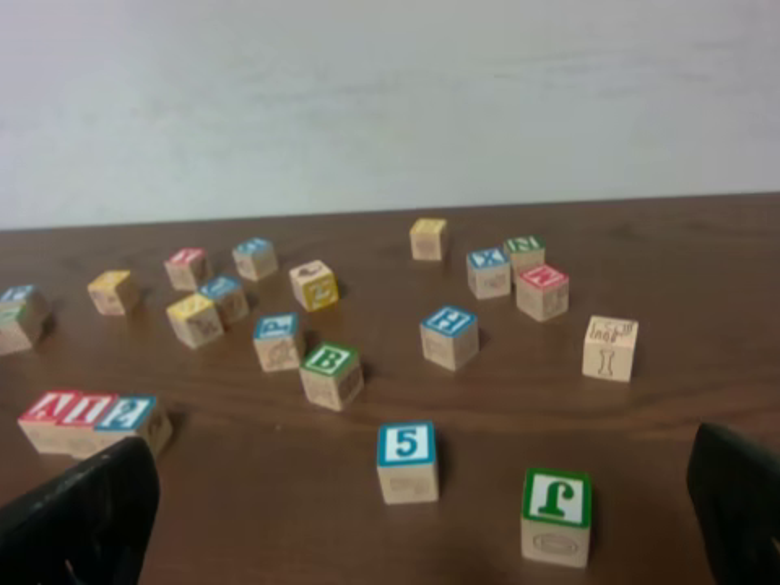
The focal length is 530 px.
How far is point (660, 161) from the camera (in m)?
0.554
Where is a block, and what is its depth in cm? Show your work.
Pixel: (558, 489)
Edges: (521, 514), (591, 520)
Apparent size = sqrt((591 - 521)**2 + (520 - 514)**2) = 70 px
Physical size ~ 3.0 cm
Distance = focal length * physical size / apparent size = 530 * 3.0 / 70 = 22.7 cm
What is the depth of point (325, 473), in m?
0.309
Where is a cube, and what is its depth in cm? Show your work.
Pixel: (407, 454)
Edges: (403, 422), (409, 502)
Apparent size = sqrt((409 - 403)**2 + (502 - 422)**2) = 80 px
Physical size ~ 4.1 cm
Distance = focal length * physical size / apparent size = 530 * 4.1 / 80 = 27.2 cm
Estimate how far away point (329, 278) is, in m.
0.452
